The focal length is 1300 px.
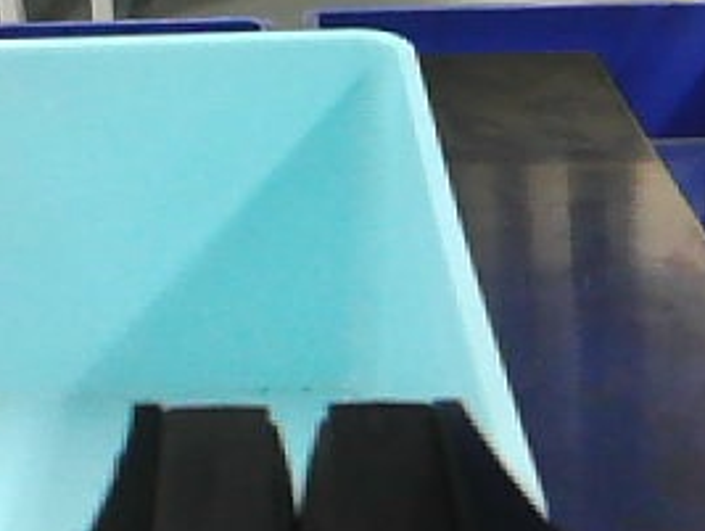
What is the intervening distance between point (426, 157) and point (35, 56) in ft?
0.357

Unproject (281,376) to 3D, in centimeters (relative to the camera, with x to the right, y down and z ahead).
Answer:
(-1.9, 2.9, 35.1)

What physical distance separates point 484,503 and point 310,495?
0.50 inches

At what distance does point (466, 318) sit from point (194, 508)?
0.388ft

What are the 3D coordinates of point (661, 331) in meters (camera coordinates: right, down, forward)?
(0.091, 0.019, 0.394)

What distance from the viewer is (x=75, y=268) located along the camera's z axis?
0.332 metres

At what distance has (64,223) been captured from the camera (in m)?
0.327

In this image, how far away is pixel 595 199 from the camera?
46.4cm

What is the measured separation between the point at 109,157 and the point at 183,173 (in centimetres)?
1.9

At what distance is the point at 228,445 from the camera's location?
0.103 metres

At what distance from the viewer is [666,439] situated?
352 mm

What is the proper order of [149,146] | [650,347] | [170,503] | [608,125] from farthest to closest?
[608,125] → [650,347] → [149,146] → [170,503]

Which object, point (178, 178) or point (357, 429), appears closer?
point (357, 429)

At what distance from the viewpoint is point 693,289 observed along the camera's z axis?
41.3 centimetres

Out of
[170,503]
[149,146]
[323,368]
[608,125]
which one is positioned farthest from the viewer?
[608,125]

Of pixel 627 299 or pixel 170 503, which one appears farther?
pixel 627 299

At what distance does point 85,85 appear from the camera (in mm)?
312

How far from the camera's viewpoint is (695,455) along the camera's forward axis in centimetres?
34.7

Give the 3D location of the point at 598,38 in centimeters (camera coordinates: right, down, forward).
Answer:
(24.2, -22.5, 128.2)

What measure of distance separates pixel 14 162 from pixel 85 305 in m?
0.043

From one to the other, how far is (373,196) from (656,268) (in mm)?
142

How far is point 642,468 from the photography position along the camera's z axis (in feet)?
1.122

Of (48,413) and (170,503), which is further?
(48,413)
